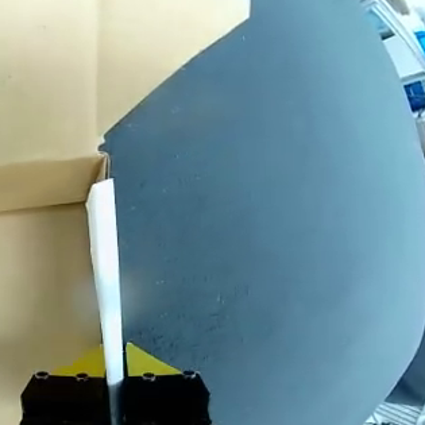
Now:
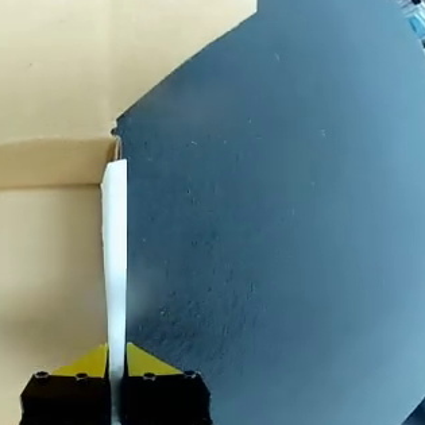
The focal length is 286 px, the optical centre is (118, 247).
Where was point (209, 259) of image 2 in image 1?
[198, 259]
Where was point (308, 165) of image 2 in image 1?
[283, 165]
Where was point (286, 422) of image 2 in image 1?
[277, 408]
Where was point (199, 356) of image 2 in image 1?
[193, 353]
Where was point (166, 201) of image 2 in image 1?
[155, 206]
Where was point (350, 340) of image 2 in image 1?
[329, 326]
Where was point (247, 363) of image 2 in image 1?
[238, 355]
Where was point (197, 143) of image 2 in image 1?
[182, 148]
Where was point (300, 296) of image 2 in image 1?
[281, 288]
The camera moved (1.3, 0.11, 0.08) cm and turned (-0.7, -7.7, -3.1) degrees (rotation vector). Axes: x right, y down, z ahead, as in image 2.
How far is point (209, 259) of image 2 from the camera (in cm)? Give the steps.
Same point in image 1: (198, 259)
Lens distortion: small
Without the rotation = (198, 259) rotated by (0.7, 7.7, 3.1) degrees = (241, 262)
Shift in x = 241 − 209 = 32 px
Pixels from centre = 241 − 118 = 123 px
Depth = (focal length × move right − pixels from centre × move ahead) / shift = (286 × 1.3 − 123 × 0.08) / 32 = (371.8 − 9.84) / 32 = 361.96 / 32 = 11.3 cm
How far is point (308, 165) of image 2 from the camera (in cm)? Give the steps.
Same point in image 1: (283, 165)
Lens distortion: too large to triangulate
Depth by eye ≈ 12.3 cm
